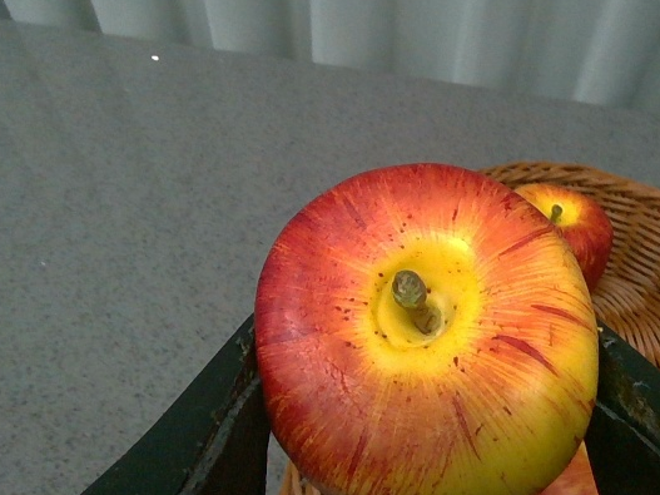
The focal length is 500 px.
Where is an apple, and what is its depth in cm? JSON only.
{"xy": [426, 332], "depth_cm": 8.0}
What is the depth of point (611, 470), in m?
0.075
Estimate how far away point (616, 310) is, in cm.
31.3
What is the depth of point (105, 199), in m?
0.414
